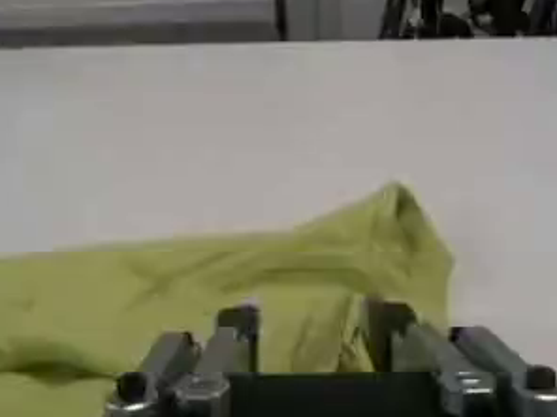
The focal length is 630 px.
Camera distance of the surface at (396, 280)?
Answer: 29.4 cm
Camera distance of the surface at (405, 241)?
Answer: 31.3 cm
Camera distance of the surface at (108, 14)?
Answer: 112.0 cm
